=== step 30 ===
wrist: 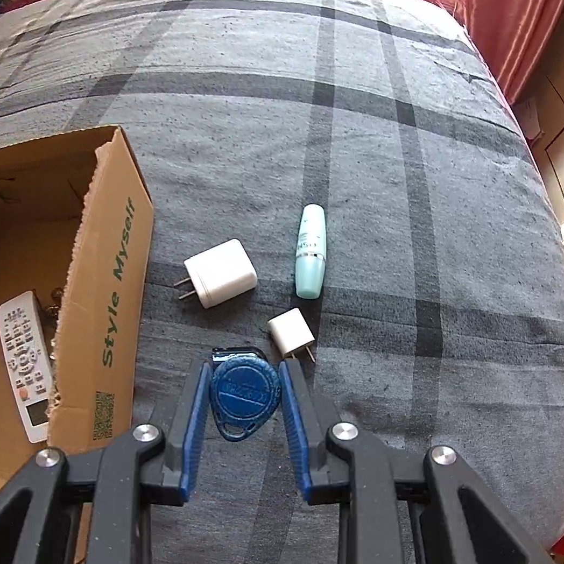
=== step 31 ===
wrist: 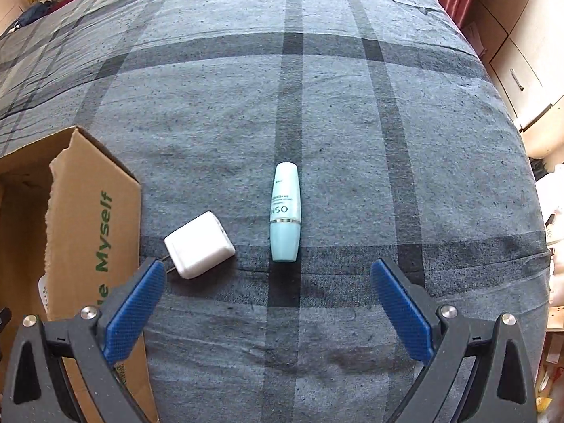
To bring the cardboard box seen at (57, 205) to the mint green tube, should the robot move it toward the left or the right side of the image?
right
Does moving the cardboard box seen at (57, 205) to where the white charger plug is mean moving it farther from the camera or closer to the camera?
farther
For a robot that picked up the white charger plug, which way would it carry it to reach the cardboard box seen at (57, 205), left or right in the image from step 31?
left
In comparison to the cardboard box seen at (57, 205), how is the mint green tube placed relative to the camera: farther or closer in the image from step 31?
farther
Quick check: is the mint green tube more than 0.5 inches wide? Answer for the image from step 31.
yes
